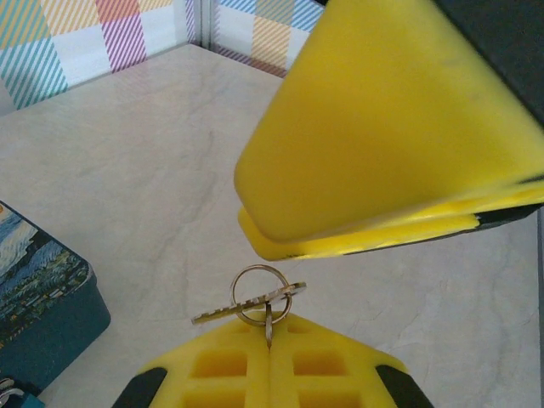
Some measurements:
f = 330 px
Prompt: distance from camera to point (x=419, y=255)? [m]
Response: 0.38 meters or so.

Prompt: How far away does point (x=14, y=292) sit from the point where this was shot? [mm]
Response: Its depth is about 217 millimeters.

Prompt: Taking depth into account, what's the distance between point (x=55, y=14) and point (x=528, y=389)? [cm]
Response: 72 centimeters or so.

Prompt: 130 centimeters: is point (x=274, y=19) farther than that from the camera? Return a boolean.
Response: false

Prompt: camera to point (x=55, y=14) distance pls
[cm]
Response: 48 centimeters.

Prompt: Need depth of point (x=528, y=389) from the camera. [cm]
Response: About 29 centimeters from the camera.

